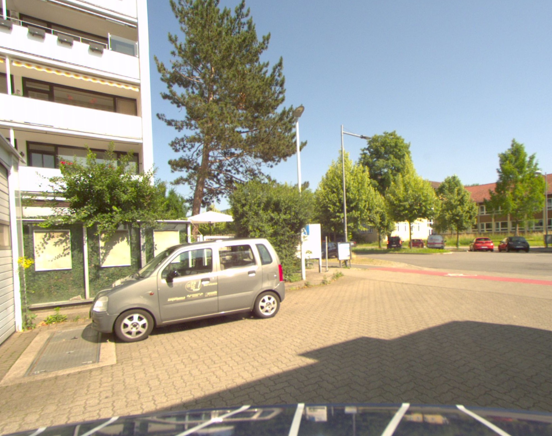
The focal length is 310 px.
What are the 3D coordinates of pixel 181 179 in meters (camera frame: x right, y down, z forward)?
(-4.16, -1.69, 14.72)

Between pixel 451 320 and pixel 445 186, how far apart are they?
5644 cm

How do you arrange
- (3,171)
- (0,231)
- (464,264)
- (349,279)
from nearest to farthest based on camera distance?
(3,171), (0,231), (349,279), (464,264)

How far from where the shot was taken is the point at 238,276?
6.81 m

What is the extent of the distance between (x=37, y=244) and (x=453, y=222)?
33.3m

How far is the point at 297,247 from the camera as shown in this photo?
32.3 ft

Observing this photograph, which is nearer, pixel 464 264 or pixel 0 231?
pixel 0 231

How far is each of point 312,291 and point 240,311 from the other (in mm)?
4199

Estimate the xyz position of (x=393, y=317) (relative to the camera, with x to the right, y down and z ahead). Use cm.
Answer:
(257, 216, 634)

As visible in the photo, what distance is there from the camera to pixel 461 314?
20.1 feet

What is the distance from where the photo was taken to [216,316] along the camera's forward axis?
5.56 metres

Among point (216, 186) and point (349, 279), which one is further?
point (216, 186)

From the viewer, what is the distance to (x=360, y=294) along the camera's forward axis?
917 centimetres

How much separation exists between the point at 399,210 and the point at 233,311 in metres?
24.4

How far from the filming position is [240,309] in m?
5.73

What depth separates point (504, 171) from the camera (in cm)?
4183

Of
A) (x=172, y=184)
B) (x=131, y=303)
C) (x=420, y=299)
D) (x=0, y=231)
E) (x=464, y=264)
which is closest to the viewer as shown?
(x=131, y=303)

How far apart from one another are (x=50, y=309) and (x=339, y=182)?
20.1m

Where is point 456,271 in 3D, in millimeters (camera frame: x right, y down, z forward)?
(9742, 2849, 15594)

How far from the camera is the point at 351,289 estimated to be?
10.1 metres

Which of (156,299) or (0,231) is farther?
(0,231)

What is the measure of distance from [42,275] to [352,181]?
1962cm

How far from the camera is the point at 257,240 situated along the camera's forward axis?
28.8 feet
